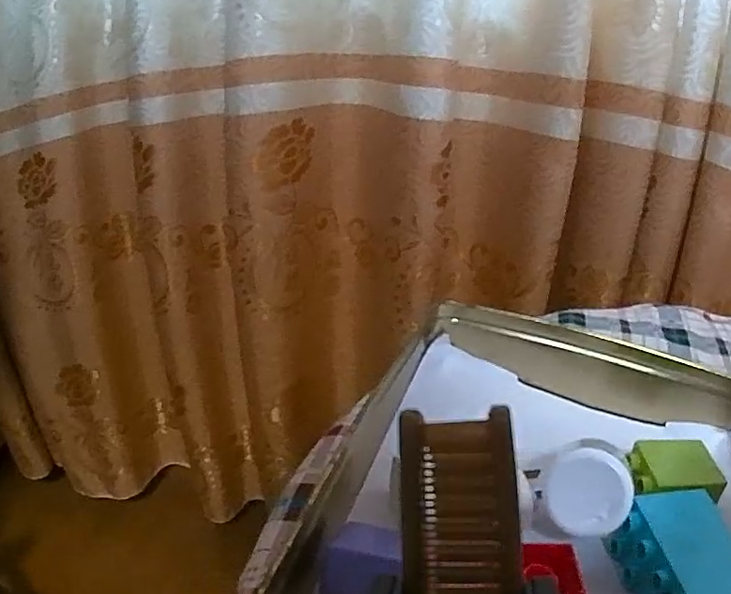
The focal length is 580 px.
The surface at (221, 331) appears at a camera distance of 0.785m.
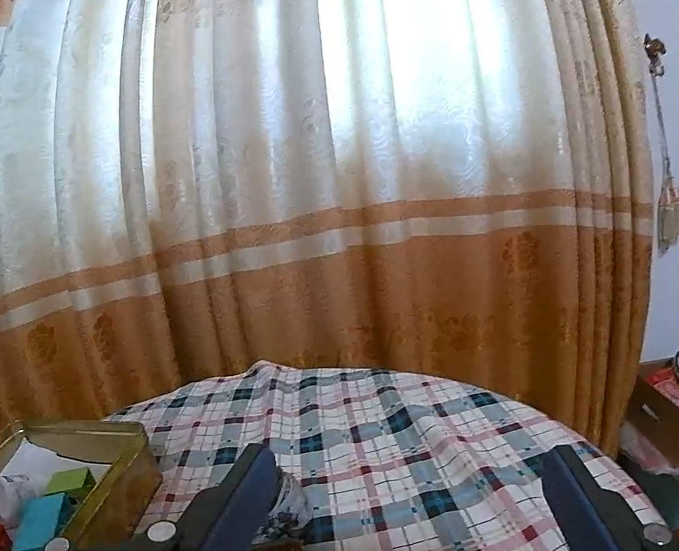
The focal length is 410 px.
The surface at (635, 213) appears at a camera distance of 0.615m.
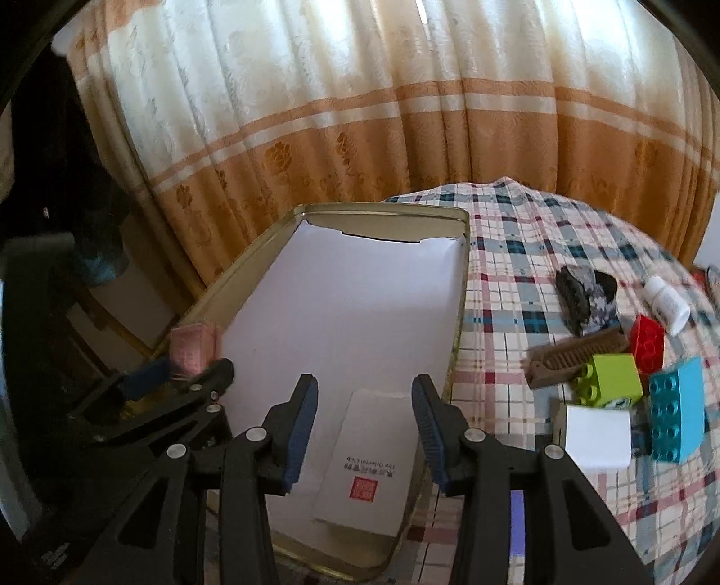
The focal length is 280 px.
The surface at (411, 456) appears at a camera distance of 0.113m.
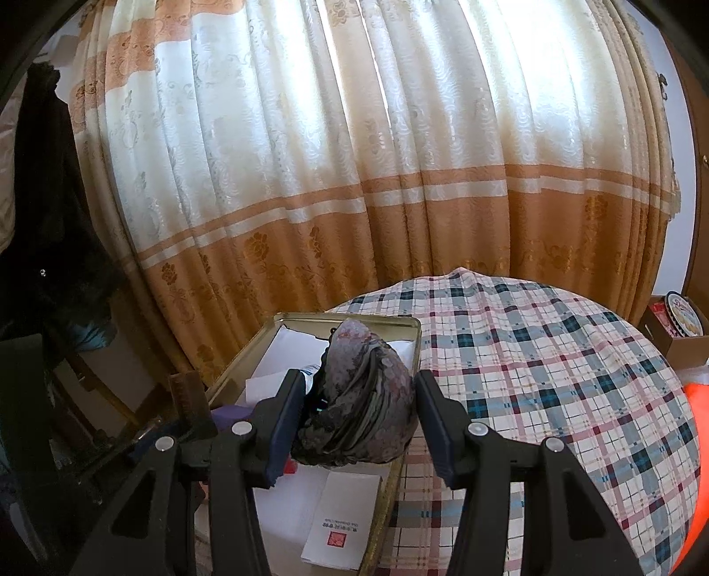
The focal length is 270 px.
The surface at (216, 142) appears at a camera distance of 0.529m.
